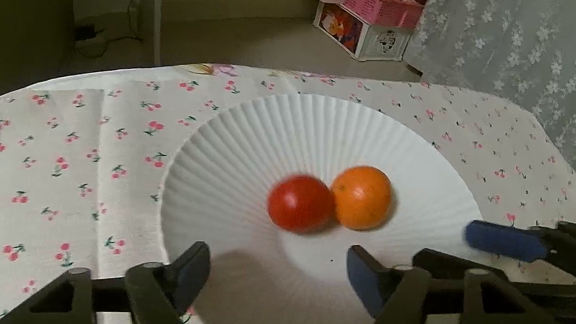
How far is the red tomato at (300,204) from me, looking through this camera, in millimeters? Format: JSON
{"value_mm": 202}
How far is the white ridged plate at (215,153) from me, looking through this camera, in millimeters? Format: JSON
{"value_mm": 216}
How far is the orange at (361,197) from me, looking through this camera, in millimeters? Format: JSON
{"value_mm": 209}
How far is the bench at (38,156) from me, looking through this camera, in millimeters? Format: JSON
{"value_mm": 224}
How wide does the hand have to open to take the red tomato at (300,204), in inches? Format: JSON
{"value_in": 1.7}
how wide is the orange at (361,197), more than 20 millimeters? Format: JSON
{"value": true}
